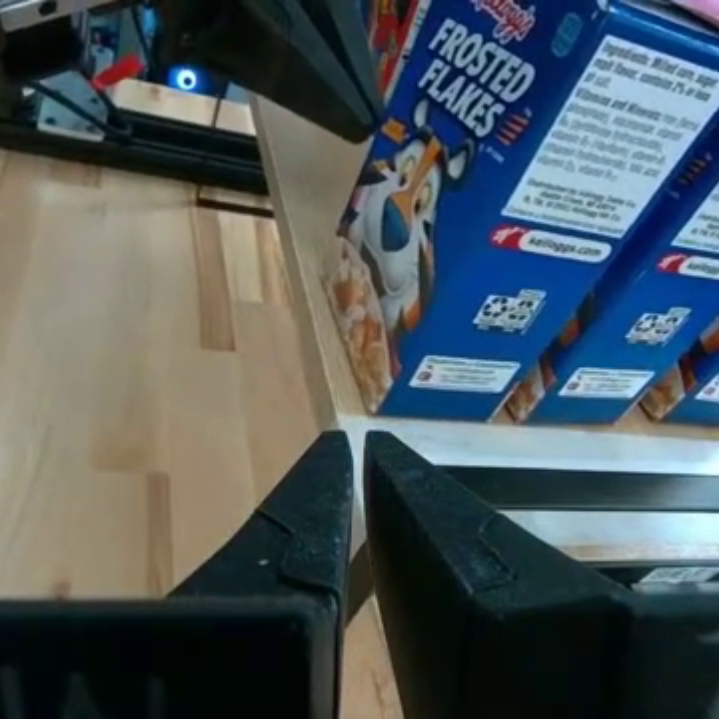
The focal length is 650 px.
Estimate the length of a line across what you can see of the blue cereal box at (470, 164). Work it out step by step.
Real size ≈ 7.9 cm
Opposite edges: (388, 103), (606, 265)
Apparent size = sqrt((606 - 388)^2 + (265 - 103)^2) = 272 px
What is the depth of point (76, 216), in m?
0.470
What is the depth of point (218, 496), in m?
0.335
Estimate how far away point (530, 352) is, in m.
0.186
